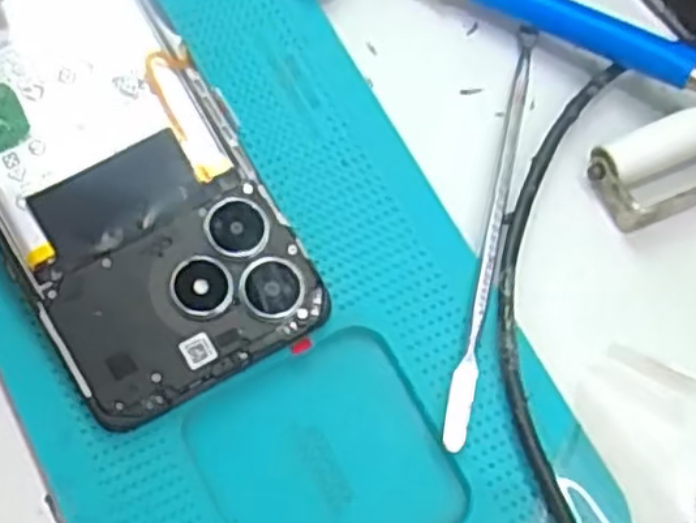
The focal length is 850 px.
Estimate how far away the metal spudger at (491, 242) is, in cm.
25.2
